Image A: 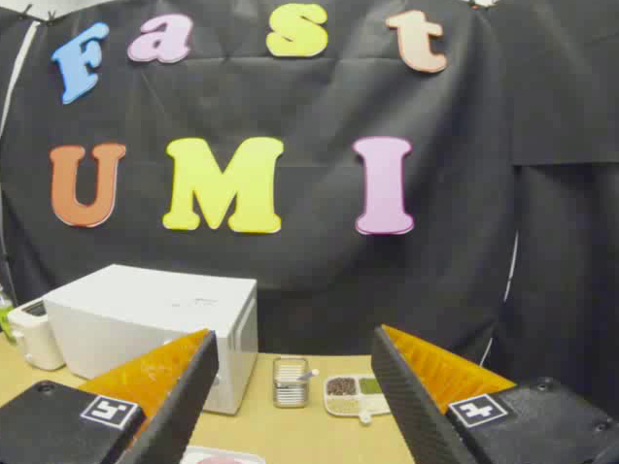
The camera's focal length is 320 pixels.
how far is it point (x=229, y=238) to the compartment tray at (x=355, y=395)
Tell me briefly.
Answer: Just about 59.0 cm.
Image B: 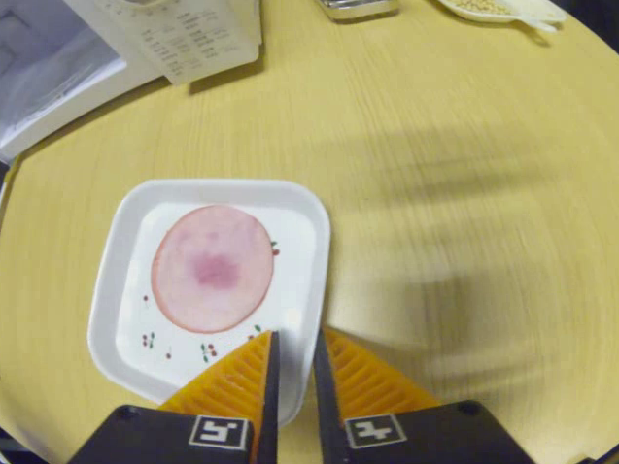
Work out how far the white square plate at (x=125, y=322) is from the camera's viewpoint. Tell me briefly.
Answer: Roughly 17.2 cm.
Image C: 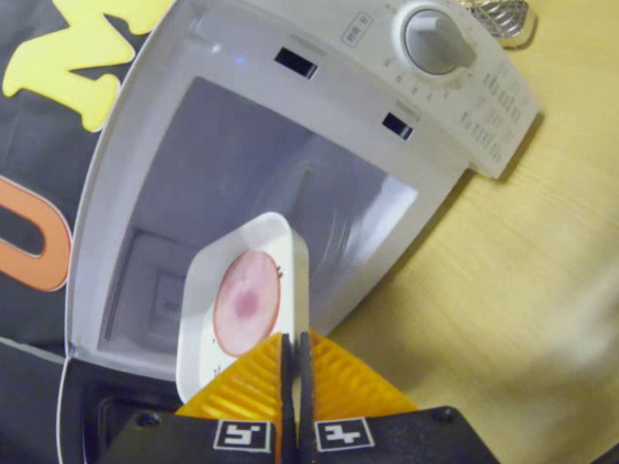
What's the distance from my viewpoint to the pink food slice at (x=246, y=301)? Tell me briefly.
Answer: About 19.4 cm.
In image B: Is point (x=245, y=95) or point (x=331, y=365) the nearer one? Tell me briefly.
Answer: Point (x=331, y=365), I think.
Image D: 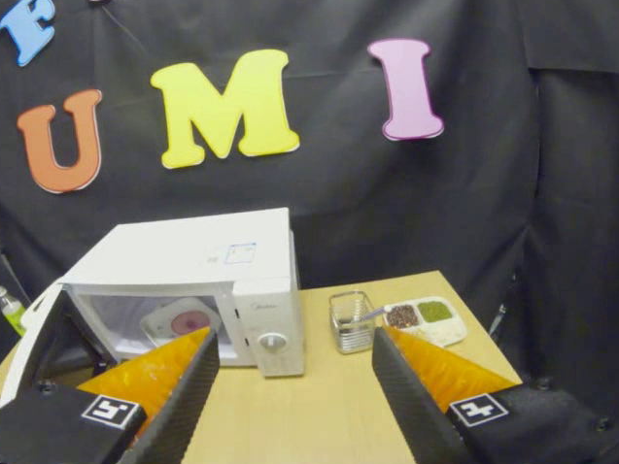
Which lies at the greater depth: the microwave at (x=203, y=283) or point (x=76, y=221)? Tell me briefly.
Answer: Point (x=76, y=221) is the more distant one.
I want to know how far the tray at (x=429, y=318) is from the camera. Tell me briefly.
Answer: Looks like 58.0 cm.
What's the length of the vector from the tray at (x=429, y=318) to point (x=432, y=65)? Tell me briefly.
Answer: About 68.2 cm, straight-line.
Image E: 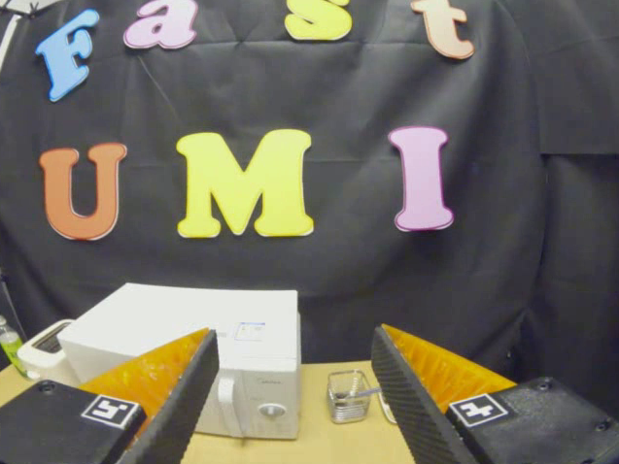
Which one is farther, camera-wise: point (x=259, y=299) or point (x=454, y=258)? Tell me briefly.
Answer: I think point (x=454, y=258).
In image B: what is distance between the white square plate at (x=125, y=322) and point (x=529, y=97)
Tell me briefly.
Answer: Approximately 33.7 cm.
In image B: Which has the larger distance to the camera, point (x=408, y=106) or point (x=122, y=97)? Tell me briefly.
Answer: My answer is point (x=122, y=97).
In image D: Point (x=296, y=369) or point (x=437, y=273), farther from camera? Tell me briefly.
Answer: Point (x=437, y=273) is more distant.
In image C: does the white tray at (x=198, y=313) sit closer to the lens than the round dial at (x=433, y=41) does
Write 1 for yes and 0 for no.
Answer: 0
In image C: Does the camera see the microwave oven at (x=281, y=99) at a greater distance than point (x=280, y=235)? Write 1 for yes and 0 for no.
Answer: 0
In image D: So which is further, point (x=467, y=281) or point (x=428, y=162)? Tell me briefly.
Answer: Point (x=467, y=281) is deeper.
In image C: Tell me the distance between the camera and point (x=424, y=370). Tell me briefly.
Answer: It's roughly 20.6 cm from the lens.
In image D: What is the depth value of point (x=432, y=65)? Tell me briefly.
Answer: It's 63.8 cm away.
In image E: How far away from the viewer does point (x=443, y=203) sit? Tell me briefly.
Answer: 77.5 cm or so.
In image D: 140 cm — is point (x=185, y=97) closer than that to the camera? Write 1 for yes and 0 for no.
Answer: 1
